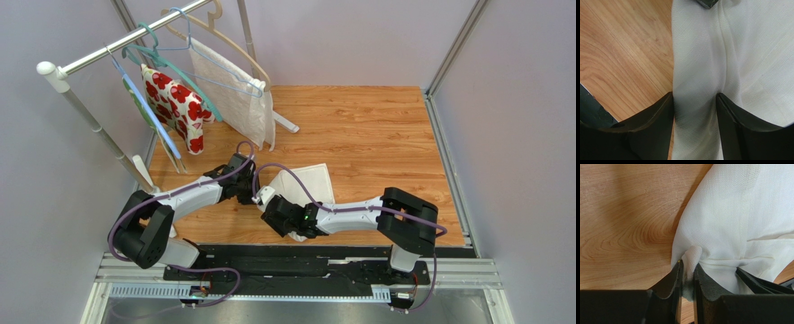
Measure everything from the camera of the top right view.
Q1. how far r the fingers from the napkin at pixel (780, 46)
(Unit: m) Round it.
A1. The fingertips are 0.10 m from the napkin at pixel (780, 46).

